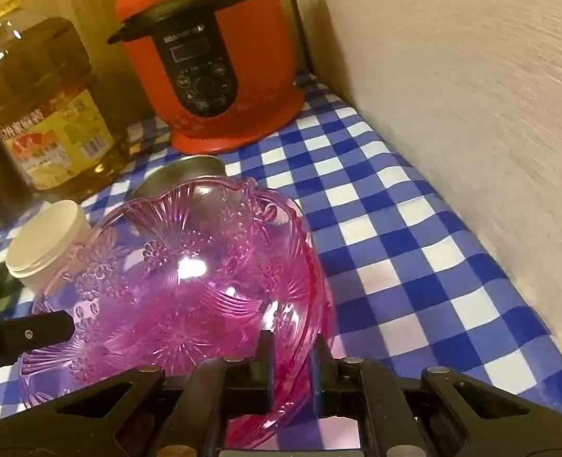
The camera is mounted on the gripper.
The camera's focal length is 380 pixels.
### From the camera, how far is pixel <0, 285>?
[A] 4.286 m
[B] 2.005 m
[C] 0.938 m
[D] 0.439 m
D

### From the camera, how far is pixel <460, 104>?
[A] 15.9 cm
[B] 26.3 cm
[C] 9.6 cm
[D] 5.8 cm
B

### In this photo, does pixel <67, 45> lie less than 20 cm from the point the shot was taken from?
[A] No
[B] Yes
A

